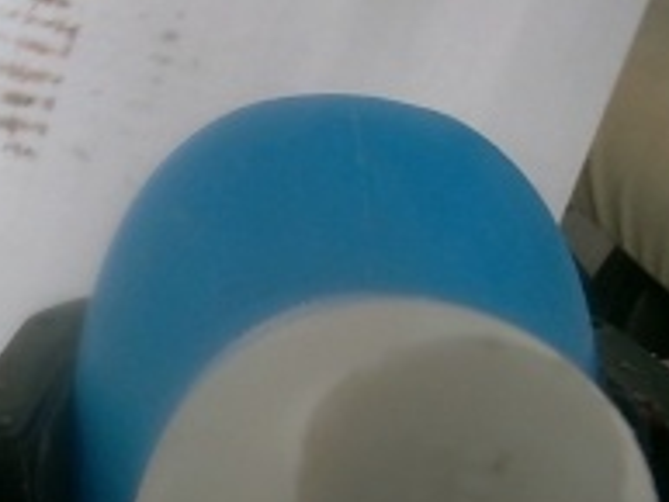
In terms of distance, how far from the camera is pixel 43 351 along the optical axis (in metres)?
0.08

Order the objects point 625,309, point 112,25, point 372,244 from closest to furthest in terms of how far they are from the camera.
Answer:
1. point 372,244
2. point 112,25
3. point 625,309

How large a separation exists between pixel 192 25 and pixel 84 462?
0.28 metres

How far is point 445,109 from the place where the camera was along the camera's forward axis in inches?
13.09

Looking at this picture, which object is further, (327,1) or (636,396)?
(327,1)

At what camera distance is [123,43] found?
32.0 centimetres

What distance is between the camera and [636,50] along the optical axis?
478mm

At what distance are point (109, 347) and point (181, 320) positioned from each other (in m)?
0.01

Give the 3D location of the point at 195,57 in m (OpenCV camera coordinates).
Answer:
(-0.060, -0.083, 0.323)

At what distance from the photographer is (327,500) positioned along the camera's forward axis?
0.06 meters

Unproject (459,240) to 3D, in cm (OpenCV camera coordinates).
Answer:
(1.2, -0.1, 7.6)

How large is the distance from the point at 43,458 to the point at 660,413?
0.204 ft

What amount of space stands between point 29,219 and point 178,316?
0.910ft

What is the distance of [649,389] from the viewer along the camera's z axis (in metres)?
0.09

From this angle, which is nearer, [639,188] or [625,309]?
[639,188]

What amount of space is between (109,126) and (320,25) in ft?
0.33

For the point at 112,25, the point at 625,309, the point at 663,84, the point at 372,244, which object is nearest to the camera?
the point at 372,244

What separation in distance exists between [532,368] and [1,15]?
0.32m

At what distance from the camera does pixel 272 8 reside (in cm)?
32.4

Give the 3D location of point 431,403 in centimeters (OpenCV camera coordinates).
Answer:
(0.7, 1.1, 5.6)

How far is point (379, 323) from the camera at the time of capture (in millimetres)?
59

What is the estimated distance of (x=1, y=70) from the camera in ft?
1.04

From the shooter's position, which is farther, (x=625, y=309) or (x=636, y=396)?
(x=625, y=309)
